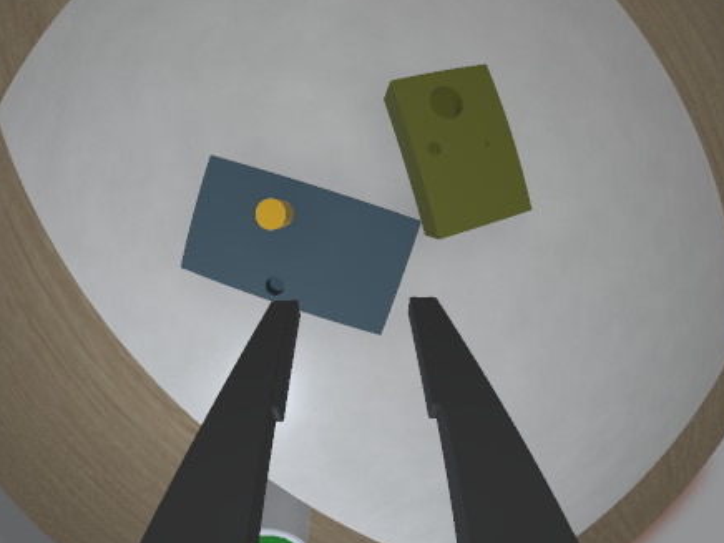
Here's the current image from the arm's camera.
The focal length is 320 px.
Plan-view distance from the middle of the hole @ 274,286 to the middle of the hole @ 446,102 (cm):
20.3 cm
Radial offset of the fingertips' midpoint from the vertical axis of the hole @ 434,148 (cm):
10.2 cm
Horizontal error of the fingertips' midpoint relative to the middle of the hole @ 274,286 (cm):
6.9 cm
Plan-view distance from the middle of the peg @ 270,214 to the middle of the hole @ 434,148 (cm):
13.1 cm
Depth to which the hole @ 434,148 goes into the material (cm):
0.6 cm
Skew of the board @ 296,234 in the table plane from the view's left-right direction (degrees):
18°
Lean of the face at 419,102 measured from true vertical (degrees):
90°
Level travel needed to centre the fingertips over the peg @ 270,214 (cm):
6.2 cm
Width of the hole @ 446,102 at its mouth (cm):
2.8 cm
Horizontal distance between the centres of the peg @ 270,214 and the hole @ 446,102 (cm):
15.9 cm
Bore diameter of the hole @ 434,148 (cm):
1.1 cm
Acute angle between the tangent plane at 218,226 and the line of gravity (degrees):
90°
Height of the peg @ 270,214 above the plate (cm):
3.6 cm
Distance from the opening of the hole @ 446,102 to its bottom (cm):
1.7 cm
